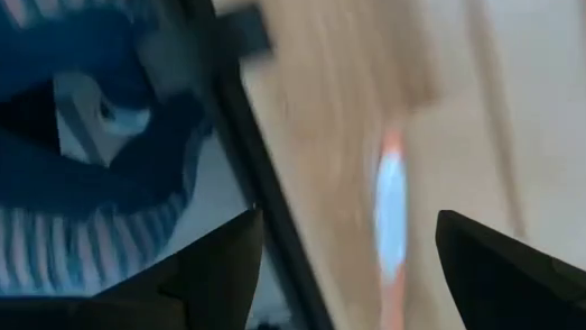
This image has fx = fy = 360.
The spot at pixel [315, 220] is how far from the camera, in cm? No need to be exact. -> About 18cm
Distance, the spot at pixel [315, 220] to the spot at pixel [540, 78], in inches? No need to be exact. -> About 5in
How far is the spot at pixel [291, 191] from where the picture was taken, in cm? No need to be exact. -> About 18cm
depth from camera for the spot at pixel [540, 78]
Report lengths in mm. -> About 146mm
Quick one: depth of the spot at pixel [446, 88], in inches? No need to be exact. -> About 6in
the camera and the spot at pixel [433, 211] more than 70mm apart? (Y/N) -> Y
